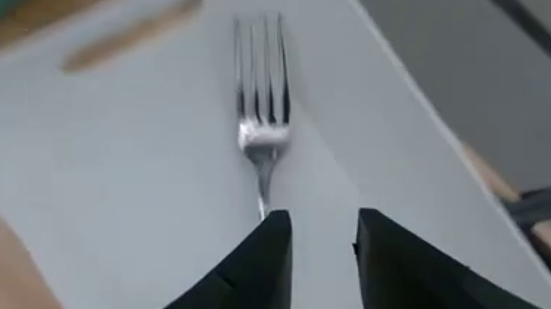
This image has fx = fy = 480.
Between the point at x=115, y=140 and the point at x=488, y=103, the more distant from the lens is the point at x=488, y=103.
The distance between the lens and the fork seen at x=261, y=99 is 21.8 centimeters.
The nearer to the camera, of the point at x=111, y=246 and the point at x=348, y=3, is the point at x=348, y=3.
